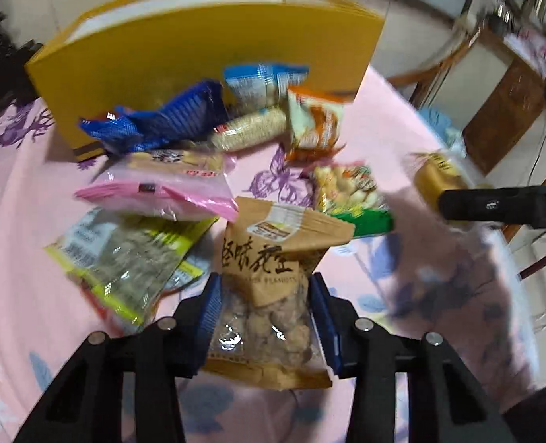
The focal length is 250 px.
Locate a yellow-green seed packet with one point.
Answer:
(125, 257)

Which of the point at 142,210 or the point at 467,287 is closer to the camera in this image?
the point at 142,210

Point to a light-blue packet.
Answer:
[260,82]

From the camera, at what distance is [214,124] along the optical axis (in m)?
0.171

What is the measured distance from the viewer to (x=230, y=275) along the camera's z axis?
10.6 centimetres

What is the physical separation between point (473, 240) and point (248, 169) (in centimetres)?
24.2

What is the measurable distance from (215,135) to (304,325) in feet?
0.486

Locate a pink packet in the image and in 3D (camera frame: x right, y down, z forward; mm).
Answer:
[161, 185], at (-51, -16, 103)

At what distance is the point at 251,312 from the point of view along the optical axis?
10.1 centimetres

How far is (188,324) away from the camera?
7.7cm

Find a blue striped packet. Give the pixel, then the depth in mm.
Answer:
(161, 118), 134 mm

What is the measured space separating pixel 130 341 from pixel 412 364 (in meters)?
0.099

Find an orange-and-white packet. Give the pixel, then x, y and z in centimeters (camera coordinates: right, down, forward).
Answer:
[315,121], at (3.5, -8.0, 18.4)

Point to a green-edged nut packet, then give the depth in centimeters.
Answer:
[351, 193], 18.0 centimeters

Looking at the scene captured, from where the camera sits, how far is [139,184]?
100mm

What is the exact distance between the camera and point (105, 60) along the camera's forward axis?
11.9cm

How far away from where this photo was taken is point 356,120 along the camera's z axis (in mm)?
251

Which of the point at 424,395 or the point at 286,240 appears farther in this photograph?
the point at 286,240

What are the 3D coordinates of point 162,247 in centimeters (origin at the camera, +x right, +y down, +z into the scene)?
(-6.2, 1.5, 12.6)

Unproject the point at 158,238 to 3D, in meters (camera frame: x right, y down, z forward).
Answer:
(-0.065, 0.010, 0.128)

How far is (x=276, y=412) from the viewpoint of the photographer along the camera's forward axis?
0.390 ft

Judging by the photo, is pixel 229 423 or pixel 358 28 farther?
pixel 358 28

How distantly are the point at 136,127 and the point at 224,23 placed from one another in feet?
0.333
